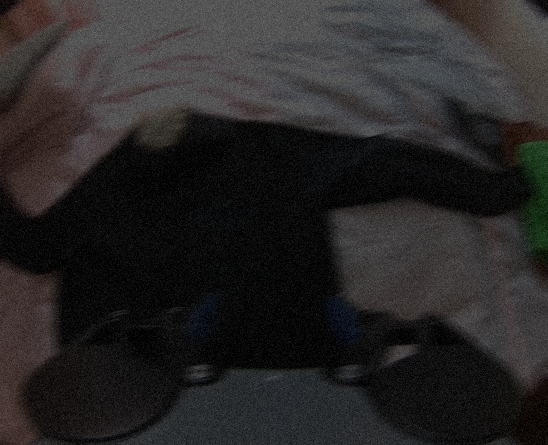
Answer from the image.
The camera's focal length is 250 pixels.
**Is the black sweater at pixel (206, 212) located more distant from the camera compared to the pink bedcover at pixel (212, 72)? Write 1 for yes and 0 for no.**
0

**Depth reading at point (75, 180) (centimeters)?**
39.2 centimeters

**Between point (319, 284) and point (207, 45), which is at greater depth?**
point (207, 45)

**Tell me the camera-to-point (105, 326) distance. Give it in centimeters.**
7.3 centimeters

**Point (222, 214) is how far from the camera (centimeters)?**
32.2 centimeters

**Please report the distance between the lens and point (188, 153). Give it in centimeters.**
36.0 centimeters

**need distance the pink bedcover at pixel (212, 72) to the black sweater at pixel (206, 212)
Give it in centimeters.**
32.3 centimeters

